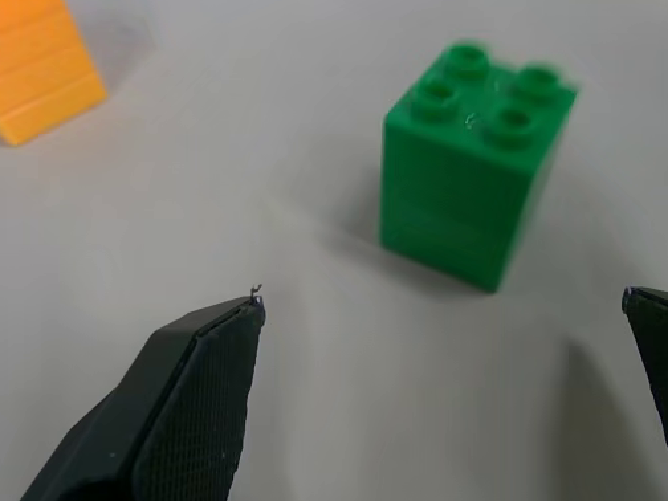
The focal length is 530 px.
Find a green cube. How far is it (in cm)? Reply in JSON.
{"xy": [471, 135], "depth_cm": 9.8}
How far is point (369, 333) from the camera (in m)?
0.114
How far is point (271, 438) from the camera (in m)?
0.098
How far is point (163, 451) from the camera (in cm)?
6.0
